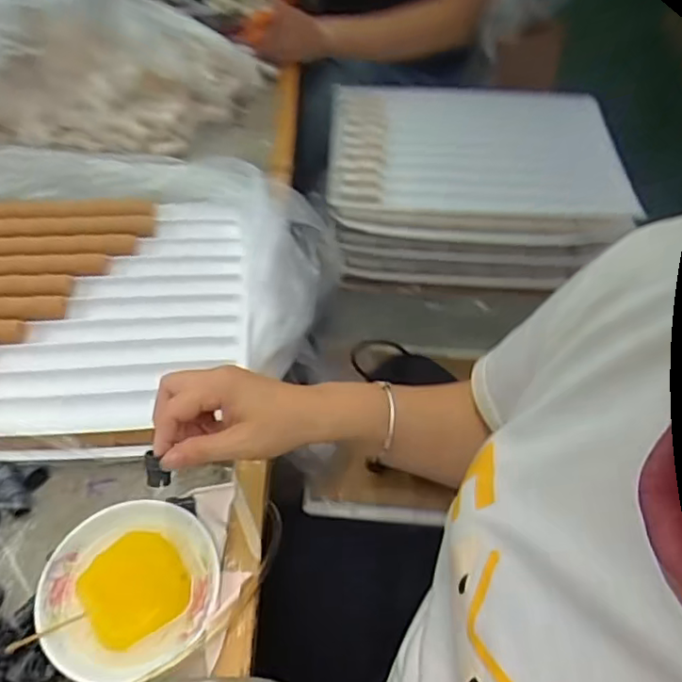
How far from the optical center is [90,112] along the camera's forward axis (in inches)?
32.60

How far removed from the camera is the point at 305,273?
2.225ft

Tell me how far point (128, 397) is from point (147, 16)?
1.952 ft

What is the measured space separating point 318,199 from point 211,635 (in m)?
0.791

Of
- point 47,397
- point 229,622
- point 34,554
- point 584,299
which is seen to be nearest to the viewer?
point 584,299

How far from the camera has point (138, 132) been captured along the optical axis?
0.823 metres

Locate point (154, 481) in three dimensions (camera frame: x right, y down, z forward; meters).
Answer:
(-0.134, 0.102, 0.431)

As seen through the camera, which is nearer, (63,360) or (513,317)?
(63,360)

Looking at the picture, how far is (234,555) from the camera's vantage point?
0.482 metres

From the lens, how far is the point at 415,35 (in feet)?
3.603

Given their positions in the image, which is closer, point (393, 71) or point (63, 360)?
point (63, 360)

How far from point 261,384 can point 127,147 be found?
21.31 inches

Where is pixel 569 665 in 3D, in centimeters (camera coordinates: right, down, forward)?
(9.3, 13.2, 24.2)

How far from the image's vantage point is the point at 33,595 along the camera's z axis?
47.2 cm

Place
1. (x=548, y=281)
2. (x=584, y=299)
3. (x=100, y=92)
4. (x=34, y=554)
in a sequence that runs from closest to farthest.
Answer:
(x=584, y=299) < (x=34, y=554) < (x=100, y=92) < (x=548, y=281)

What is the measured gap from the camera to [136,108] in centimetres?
82.8

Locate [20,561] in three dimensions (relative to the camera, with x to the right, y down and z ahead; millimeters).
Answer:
(-264, 182, 492)

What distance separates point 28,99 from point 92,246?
0.263 m

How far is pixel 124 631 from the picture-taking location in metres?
0.446

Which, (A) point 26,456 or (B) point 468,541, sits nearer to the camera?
(B) point 468,541

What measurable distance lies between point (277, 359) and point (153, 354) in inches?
4.74

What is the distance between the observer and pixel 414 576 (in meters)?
0.658

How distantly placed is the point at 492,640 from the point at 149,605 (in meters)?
0.285
